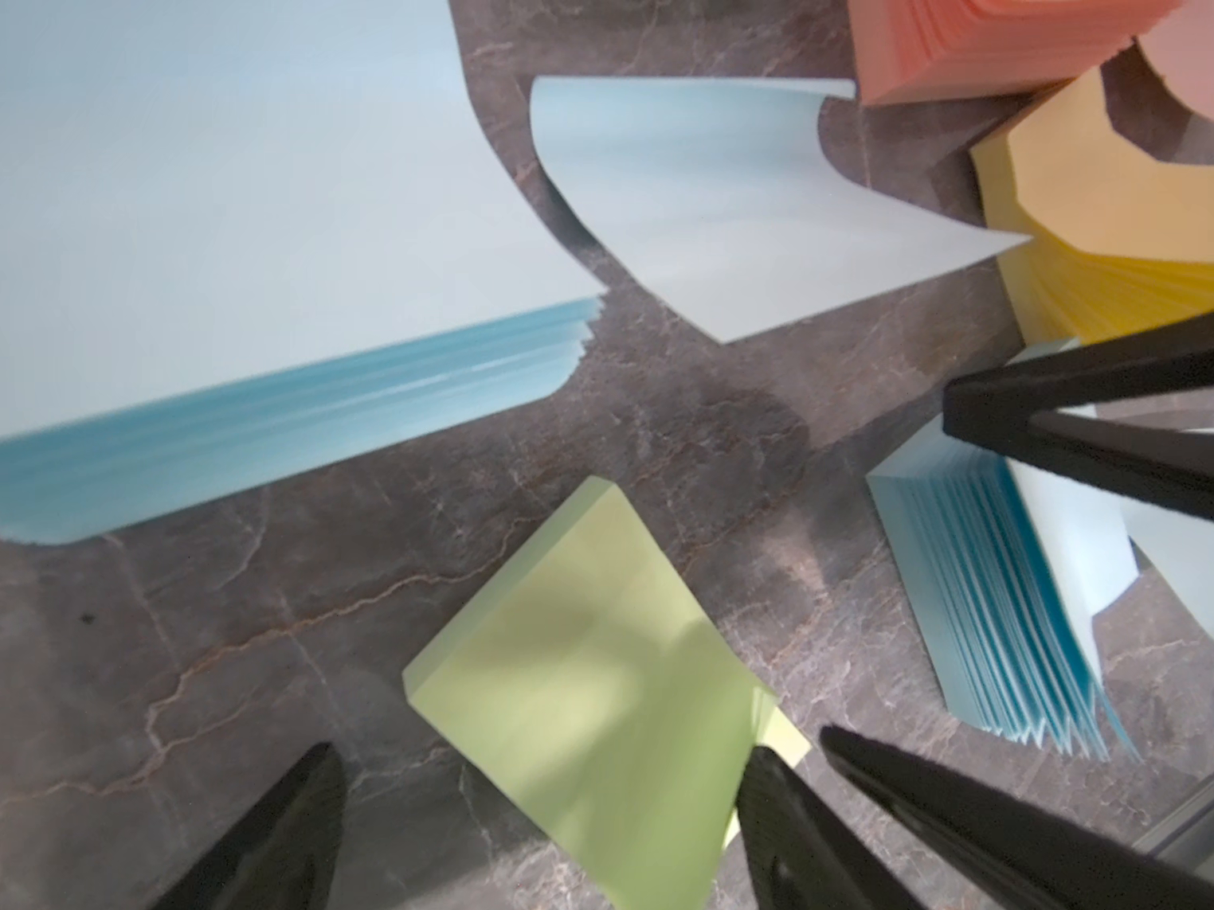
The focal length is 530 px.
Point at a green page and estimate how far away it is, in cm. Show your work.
Position in the image: (580, 681)
Edges: (529, 815), (719, 635)
Size in pixels = sqrt((719 - 529)^2 + (815 - 635)^2) = 262 px
Real size: about 5.1 cm
Depth = focal length * real size / size in pixels = 530 * 5.1 / 262 = 10.3 cm
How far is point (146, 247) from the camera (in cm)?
6.9
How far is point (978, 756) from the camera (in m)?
0.161
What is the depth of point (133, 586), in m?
0.085
